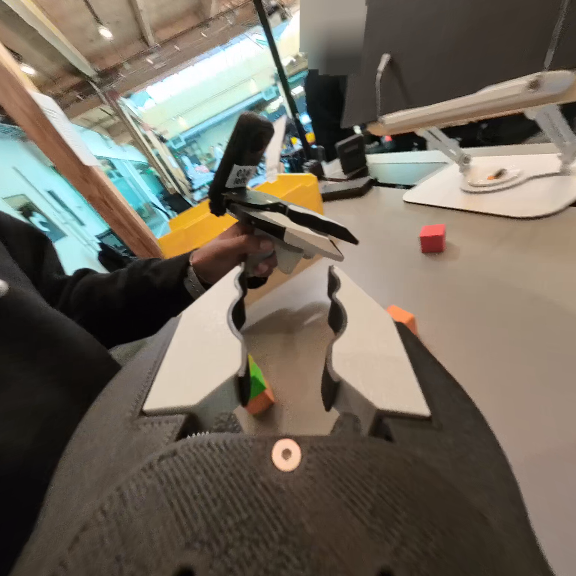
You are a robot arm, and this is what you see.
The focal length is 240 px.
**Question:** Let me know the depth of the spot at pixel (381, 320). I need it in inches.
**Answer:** It's about 3.6 inches away.

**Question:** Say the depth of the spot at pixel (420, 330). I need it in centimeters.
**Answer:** I'd say 23.4 centimeters.

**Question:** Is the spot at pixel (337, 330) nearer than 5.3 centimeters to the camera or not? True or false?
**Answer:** False.

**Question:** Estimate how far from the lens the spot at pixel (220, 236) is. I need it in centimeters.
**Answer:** Depth: 31.4 centimeters.

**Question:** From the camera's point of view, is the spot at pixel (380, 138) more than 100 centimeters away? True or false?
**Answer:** True.

